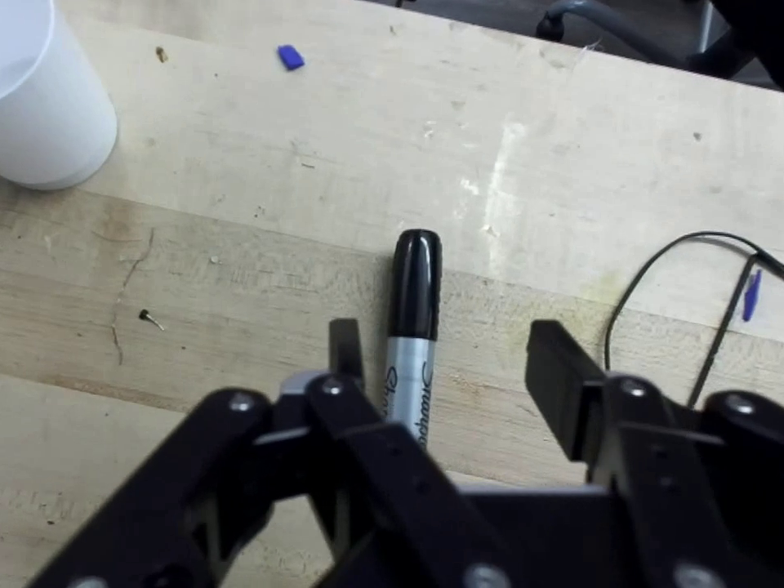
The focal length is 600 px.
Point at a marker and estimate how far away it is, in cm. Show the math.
Location: (416, 258)
Edge pixels: (388, 335), (436, 339)
Size in the image = sqrt((436 - 388)^2 + (339 - 335)^2) = 48 px
Actual size: about 2.2 cm
Depth = focal length * actual size / size in the image = 600 * 2.2 / 48 = 27.5 cm
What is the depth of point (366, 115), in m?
0.304
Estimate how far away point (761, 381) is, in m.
0.286
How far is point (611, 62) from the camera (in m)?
0.317
